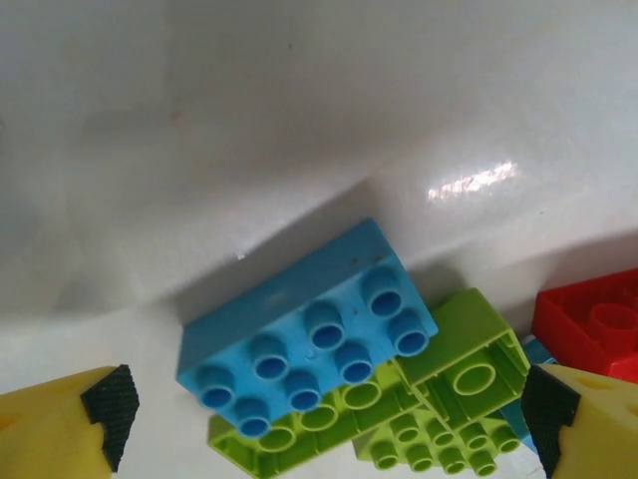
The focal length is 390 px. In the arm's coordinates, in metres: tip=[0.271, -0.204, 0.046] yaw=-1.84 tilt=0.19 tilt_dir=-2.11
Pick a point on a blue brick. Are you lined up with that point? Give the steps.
Blue brick: pixel (309, 344)
Spot straight below the gripper: (318, 356)
Offset right in the image ≈ -0.003 m
Offset up in the image ≈ 0.008 m
Image right, in the arm's axes = (cos(yaw), sin(yaw)) = (cos(-1.84), sin(-1.84)) = (-0.266, -0.964)
Image up, in the arm's axes = (-sin(yaw), cos(yaw)) = (0.964, -0.266)
Move = offset right · image right + offset up · image up = -0.003 · (-0.266, -0.964) + 0.008 · (0.964, -0.266) = (0.009, 0.001) m
Goal = tip + move = (0.271, -0.204) + (0.009, 0.001) = (0.280, -0.203) m
Distance to move = √(0.009² + 0.001²) = 0.009 m
Lined up (within 0.02 m)? 0.009 < 0.02, so yes
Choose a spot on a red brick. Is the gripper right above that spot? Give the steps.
Red brick: pixel (588, 318)
Spot straight below the gripper: (318, 356)
Offset right in the image ≈ 0.086 m
Offset up in the image ≈ -0.006 m (measured in the arm's xy plane; from this camera angle, the point appears above the landing spot)
Image right, in the arm's axes = (cos(yaw), sin(yaw)) = (cos(-1.84), sin(-1.84)) = (-0.266, -0.964)
Image up, in the arm's axes = (-sin(yaw), cos(yaw)) = (0.964, -0.266)
Move = offset right · image right + offset up · image up = 0.086 · (-0.266, -0.964) + (-0.006) · (0.964, -0.266) = (-0.029, -0.081) m
Goal = tip + move = (0.271, -0.204) + (-0.029, -0.081) = (0.242, -0.285) m
Distance to move = √((-0.029)² + (-0.081)²) = 0.086 m
Lined up (within 0.02 m)? 0.086 ≥ 0.02, so no
